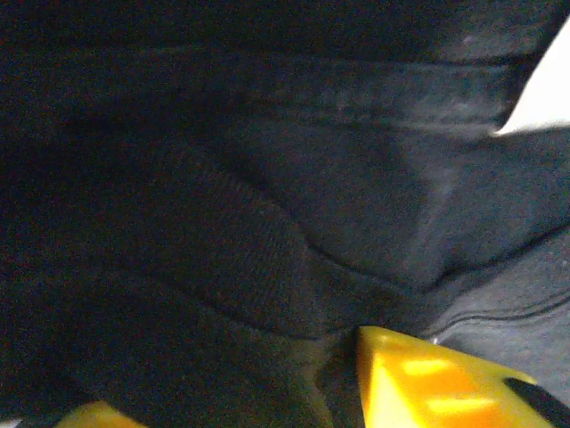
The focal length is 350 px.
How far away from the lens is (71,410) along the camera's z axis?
2.23 inches

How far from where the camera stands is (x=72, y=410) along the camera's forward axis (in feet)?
0.186

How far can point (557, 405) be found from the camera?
55 mm

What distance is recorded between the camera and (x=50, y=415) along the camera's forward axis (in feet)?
0.182

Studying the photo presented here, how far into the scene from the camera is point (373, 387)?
0.074 meters

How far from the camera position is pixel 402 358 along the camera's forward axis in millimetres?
70

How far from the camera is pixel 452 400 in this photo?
0.057 m
